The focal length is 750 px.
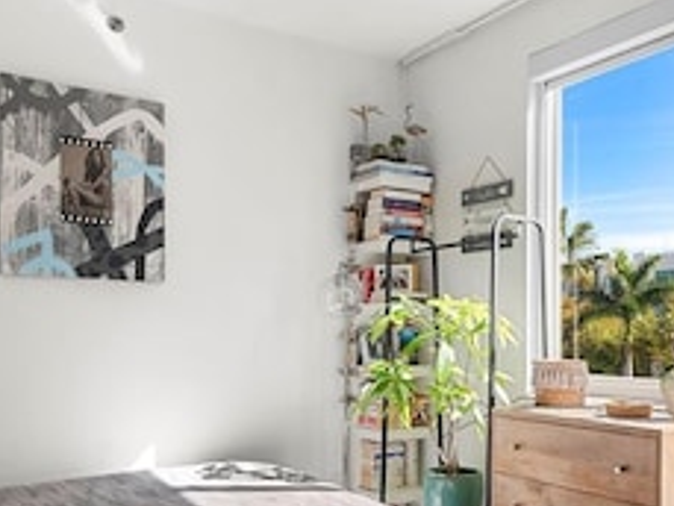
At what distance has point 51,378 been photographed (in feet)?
10.2

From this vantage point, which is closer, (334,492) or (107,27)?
(334,492)

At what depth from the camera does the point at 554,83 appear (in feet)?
10.6

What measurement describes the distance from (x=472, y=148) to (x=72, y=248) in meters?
1.82

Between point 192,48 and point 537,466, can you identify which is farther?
point 192,48

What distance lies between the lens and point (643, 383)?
108 inches

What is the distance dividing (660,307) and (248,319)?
1836 mm

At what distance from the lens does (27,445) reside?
9.90 ft

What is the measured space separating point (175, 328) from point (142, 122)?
885mm

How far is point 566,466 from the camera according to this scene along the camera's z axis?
2.35 m

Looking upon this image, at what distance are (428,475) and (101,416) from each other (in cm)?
143

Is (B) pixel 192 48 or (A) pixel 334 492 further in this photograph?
(B) pixel 192 48

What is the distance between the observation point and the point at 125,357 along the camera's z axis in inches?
128

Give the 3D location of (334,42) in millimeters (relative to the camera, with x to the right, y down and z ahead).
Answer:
(18, -1019, 3881)

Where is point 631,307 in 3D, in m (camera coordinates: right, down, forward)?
(1.16, 0.22, 2.81)

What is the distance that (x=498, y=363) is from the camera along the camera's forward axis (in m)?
3.37

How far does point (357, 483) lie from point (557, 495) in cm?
141

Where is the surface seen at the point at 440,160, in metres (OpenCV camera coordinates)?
(0.55, -0.45, 3.81)

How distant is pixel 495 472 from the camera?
2.66 metres

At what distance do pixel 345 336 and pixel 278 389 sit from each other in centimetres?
45

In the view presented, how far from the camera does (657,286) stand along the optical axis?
2.69m
